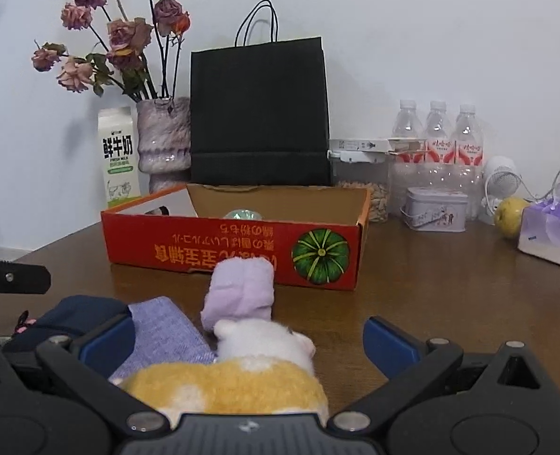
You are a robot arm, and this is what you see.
**Question:** How far from the camera would you say the tin at (436,210) is, in millimeters? Answer in JSON.
**Answer:** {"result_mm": 541}

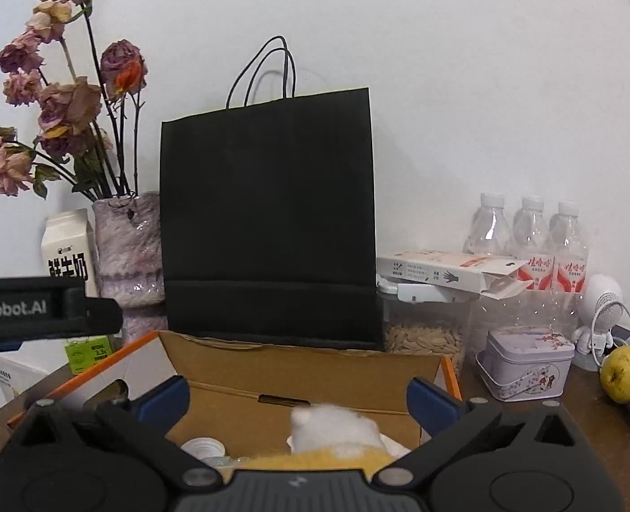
**Question:** How far from the camera would you say the surface at (37,304) is, in millimeters? Answer in JSON.
**Answer:** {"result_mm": 81}

